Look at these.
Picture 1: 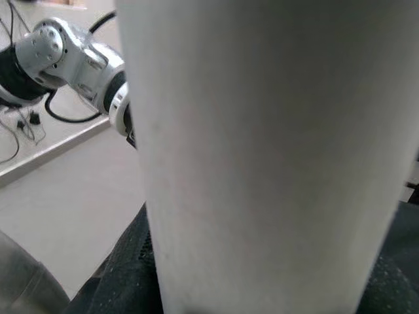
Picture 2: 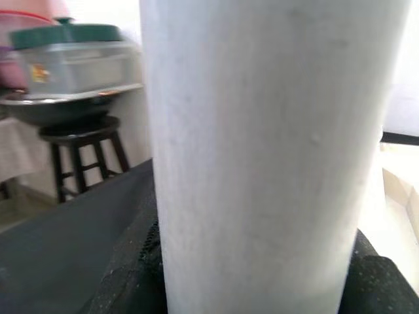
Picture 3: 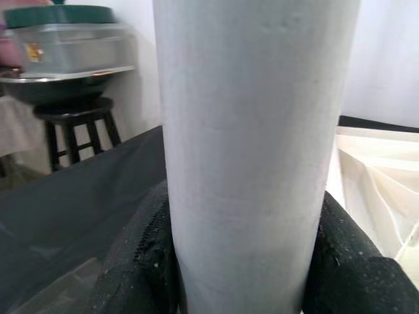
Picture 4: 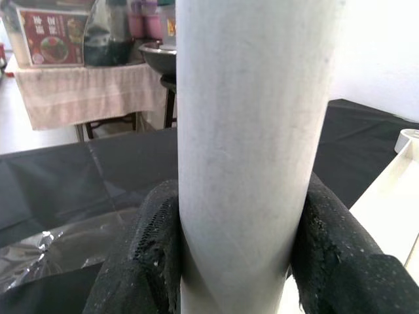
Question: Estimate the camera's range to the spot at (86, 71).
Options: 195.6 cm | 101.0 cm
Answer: 101.0 cm

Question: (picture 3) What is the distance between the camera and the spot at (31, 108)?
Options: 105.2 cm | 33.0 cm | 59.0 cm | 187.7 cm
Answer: 105.2 cm

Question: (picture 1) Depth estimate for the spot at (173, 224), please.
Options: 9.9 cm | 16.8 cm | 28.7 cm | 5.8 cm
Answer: 5.8 cm

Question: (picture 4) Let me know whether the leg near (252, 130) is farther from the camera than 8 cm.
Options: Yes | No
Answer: No

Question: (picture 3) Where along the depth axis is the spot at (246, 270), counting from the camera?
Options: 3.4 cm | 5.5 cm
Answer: 5.5 cm

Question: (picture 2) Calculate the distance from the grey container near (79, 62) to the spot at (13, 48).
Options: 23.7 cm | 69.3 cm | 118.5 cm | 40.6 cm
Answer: 23.7 cm

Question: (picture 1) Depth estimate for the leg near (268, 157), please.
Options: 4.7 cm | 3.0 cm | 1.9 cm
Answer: 4.7 cm

